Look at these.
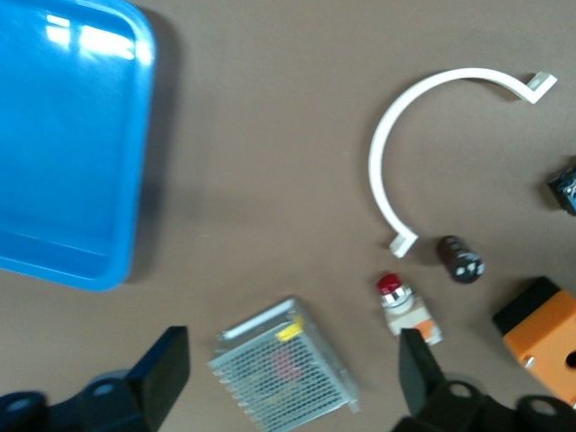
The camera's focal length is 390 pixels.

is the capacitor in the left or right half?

right

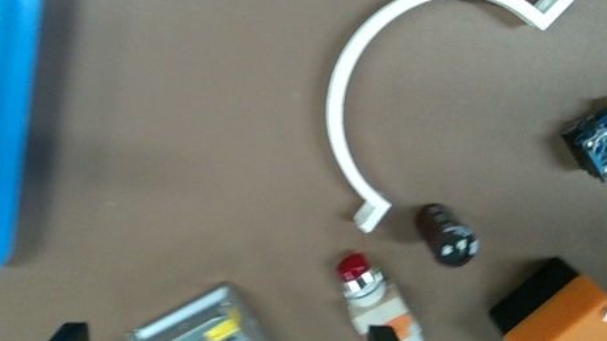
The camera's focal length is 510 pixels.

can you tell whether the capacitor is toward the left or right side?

right

